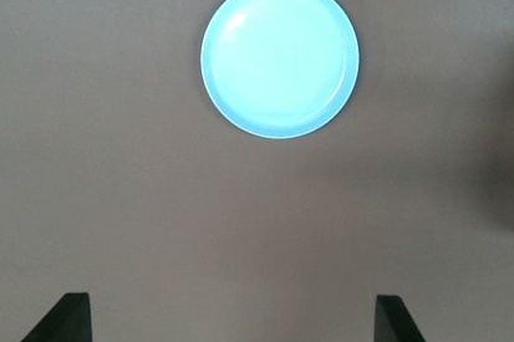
lateral and vertical gripper move to the light blue plate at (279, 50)	Right 29 millimeters, up 132 millimeters.
the light blue plate ahead of fingertips along the gripper's axis	426 millimeters.
